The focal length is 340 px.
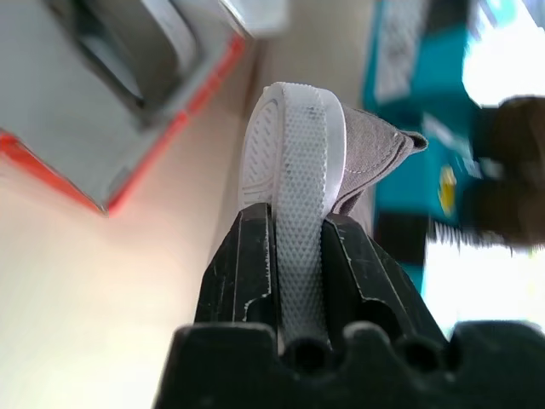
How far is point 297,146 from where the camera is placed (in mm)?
86

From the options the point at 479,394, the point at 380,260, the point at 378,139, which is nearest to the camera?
the point at 479,394

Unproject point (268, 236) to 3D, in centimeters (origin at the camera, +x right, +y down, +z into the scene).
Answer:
(0.0, 0.7, 7.3)

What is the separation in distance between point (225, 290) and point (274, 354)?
14 mm

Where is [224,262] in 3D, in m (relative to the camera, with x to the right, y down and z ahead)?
(-0.009, 0.012, 0.068)

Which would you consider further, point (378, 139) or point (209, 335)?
point (378, 139)

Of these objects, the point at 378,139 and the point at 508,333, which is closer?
the point at 508,333

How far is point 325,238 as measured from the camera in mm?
79

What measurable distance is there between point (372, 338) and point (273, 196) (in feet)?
0.133

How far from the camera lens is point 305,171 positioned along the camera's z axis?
0.277 ft

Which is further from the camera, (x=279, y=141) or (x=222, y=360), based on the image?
(x=279, y=141)

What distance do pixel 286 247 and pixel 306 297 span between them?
12 millimetres

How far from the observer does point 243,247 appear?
70 mm

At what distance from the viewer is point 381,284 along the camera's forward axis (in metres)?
0.064

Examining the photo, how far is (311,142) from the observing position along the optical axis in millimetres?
87

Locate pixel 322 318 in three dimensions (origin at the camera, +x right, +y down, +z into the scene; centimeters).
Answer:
(1.3, 2.6, 7.7)

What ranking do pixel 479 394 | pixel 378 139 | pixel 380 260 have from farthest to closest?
pixel 378 139
pixel 380 260
pixel 479 394

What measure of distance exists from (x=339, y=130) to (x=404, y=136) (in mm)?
49

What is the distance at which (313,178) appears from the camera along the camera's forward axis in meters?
0.084

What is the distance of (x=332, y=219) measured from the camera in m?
0.081

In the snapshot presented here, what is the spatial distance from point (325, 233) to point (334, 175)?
17mm

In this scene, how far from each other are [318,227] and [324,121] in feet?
0.095

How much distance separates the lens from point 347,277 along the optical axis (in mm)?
66
